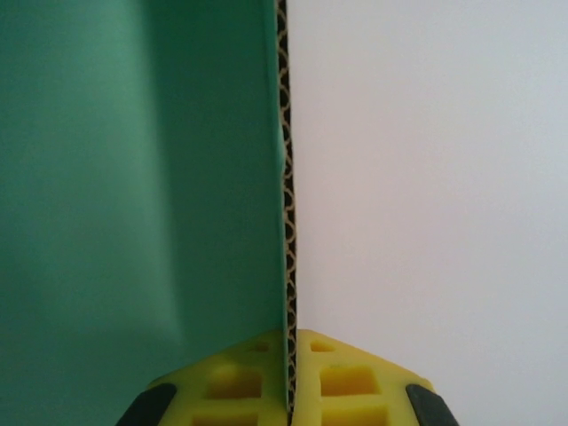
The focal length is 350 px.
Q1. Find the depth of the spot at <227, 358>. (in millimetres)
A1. Around 73 mm.

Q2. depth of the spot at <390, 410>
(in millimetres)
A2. The spot at <390, 410> sits about 57 mm away.

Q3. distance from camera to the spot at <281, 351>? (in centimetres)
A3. The spot at <281, 351> sits about 7.7 cm away.

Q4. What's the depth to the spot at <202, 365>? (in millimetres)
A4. The depth is 70 mm.

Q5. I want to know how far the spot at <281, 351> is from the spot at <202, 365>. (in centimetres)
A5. About 1.7 cm.

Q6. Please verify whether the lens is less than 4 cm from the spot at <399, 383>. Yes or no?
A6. no

